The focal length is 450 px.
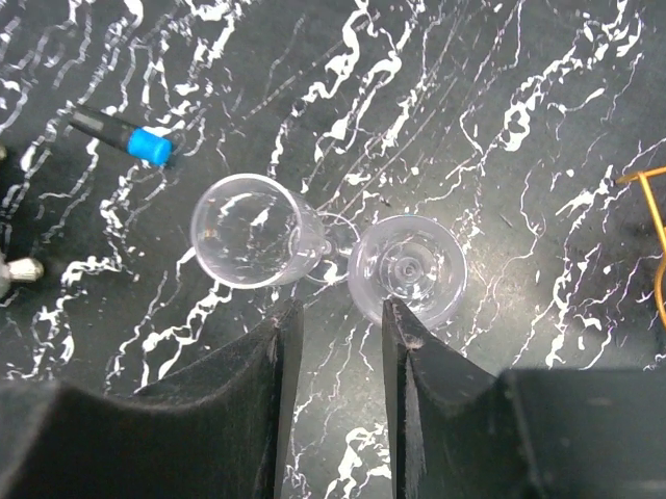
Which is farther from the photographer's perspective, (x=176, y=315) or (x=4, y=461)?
(x=176, y=315)

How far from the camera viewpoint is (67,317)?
0.462m

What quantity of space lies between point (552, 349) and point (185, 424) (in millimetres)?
394

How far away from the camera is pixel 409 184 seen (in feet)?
1.337

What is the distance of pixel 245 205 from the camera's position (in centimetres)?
22.5

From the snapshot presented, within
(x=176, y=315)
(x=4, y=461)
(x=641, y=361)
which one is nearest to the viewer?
(x=4, y=461)

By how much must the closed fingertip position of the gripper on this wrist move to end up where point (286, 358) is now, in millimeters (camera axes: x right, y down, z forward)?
(-15, 11, -24)

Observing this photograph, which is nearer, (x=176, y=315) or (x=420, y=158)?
(x=420, y=158)

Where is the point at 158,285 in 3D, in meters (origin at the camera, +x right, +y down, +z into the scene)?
(-0.167, 0.035, 0.446)

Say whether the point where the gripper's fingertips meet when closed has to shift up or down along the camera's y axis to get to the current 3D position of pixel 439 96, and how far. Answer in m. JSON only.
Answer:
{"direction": "up", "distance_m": 0.159}

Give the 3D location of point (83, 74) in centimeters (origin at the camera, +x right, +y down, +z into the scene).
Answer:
(-24.8, -17.5, 46.7)

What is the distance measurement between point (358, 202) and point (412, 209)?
50mm

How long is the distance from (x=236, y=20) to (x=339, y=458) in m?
0.426

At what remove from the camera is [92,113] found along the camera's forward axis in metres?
0.449

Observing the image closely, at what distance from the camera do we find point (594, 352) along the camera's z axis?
14.76 inches

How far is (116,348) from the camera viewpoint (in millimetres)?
452

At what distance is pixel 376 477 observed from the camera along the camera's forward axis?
404mm

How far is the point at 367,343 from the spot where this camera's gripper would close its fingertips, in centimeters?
27.0

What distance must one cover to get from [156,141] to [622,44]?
43.1cm

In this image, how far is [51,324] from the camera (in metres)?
0.465

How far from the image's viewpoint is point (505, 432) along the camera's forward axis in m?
0.040

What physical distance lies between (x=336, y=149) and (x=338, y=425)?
255 mm

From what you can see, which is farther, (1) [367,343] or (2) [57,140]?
(2) [57,140]

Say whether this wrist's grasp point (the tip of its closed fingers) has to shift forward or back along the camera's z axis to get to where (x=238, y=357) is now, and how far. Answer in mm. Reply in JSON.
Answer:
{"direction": "back", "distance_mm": 54}

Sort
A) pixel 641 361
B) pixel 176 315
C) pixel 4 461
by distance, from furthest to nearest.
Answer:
pixel 176 315 > pixel 641 361 > pixel 4 461

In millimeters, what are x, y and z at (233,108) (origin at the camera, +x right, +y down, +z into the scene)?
(-94, -135, 439)

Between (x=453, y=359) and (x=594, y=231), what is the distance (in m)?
0.356
